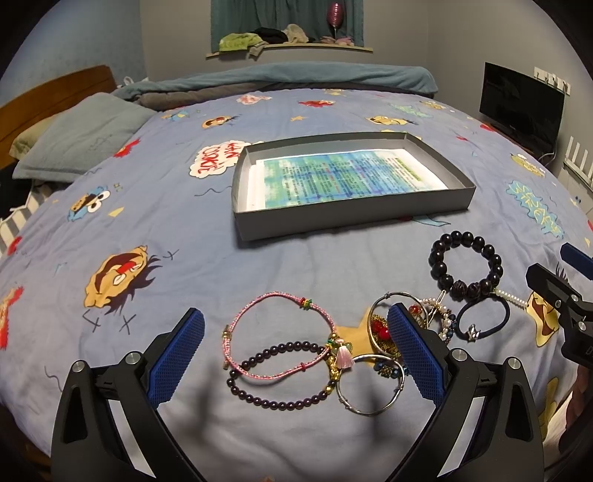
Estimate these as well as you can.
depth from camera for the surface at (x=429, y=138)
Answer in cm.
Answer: 43.4cm, roughly.
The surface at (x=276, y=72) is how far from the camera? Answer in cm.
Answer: Roughly 89.6cm.
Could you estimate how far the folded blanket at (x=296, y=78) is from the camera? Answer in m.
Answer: It's about 0.921m away.
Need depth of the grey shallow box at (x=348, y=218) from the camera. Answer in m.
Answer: About 0.226m from the camera.
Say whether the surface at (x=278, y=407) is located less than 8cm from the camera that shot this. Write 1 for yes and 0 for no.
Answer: 0
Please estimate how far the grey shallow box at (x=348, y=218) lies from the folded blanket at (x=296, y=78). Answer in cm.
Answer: Looks like 106.9cm.
